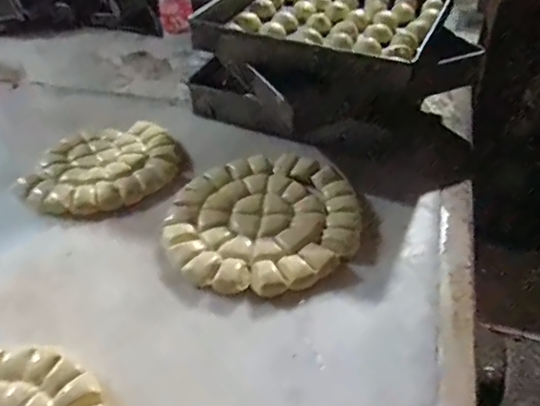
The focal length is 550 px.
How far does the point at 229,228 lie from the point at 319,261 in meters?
0.154

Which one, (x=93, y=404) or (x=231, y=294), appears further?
(x=231, y=294)

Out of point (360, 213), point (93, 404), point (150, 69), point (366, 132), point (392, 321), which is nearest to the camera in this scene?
point (93, 404)

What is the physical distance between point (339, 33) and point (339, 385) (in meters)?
0.631

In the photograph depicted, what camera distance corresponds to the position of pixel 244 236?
80.2 centimetres

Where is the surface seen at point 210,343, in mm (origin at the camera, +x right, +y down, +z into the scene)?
(-74, 175, 682)

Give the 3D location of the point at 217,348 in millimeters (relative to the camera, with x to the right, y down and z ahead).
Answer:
(-64, 180, 673)

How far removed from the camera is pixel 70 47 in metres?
1.326

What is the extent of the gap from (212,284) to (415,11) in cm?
72.3

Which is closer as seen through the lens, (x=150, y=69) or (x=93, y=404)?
(x=93, y=404)

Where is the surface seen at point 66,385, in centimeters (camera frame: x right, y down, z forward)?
(-23.4, 21.0, 62.8)

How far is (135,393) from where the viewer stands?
636 mm

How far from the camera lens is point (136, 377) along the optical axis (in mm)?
649

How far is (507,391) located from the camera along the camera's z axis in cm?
158.4

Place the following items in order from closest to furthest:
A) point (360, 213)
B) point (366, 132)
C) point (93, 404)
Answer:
1. point (93, 404)
2. point (360, 213)
3. point (366, 132)

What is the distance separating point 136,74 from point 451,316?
2.998 feet

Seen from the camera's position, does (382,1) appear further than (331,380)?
Yes

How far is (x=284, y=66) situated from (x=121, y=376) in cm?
59.6

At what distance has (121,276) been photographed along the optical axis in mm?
777

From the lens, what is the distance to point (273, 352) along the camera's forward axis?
0.672 metres

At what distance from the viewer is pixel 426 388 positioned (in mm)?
637

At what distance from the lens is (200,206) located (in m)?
0.862

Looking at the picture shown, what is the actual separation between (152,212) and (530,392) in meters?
1.288
